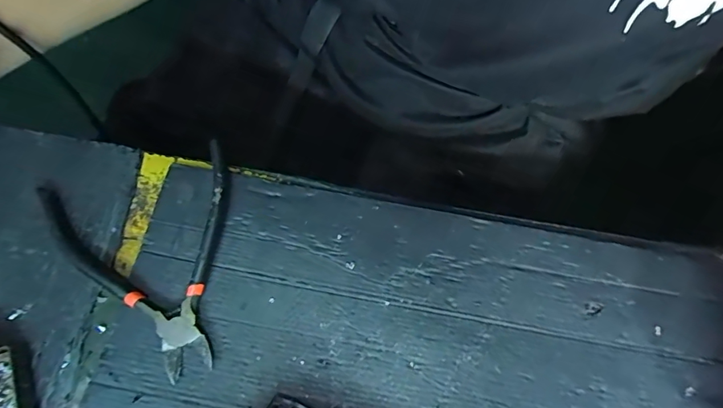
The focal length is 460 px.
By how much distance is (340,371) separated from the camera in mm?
285

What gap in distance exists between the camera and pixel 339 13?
401mm

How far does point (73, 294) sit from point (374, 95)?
276 mm

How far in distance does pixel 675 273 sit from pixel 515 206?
0.144 meters

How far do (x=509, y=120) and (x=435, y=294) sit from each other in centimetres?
18.1

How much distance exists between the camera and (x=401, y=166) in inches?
17.60

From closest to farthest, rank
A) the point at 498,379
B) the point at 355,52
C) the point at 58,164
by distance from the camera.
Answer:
the point at 498,379 < the point at 58,164 < the point at 355,52

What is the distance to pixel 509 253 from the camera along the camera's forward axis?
0.304 metres

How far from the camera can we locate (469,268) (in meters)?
0.302

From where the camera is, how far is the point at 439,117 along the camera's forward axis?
1.301 ft

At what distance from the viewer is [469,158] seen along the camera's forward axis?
41.3 centimetres

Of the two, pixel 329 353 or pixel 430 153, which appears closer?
pixel 329 353

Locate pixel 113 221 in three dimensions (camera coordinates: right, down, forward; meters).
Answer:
(-0.168, 0.012, 0.310)

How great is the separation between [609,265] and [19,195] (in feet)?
1.307

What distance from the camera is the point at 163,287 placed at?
0.974ft

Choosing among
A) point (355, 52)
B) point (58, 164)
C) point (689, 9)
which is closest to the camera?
point (689, 9)

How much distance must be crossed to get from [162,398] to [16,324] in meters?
0.107

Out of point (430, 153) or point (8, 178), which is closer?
point (8, 178)

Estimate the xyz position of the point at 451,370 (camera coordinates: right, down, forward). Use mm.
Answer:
(56, 104, 285)

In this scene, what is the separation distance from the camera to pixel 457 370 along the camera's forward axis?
0.285m

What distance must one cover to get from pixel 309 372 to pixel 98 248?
6.39 inches

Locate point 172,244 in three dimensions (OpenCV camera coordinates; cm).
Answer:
(-12.6, 2.7, 30.7)
